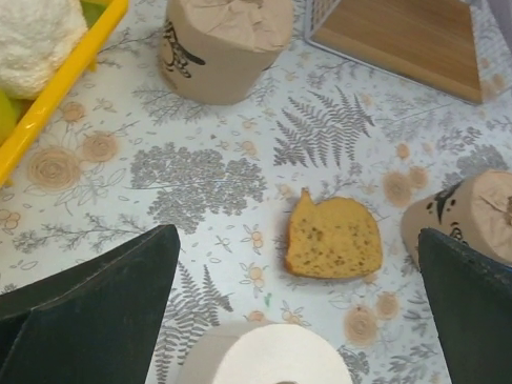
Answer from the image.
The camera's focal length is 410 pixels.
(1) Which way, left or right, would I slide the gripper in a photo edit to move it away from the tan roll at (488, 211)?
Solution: left
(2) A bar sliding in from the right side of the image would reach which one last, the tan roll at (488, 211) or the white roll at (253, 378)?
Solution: the white roll
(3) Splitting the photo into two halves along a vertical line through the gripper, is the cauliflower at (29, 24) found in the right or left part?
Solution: left
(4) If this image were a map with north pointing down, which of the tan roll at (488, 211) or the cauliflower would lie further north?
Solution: the tan roll
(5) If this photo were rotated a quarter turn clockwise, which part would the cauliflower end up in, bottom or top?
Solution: top
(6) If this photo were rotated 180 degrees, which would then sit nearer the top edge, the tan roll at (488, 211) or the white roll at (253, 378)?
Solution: the white roll
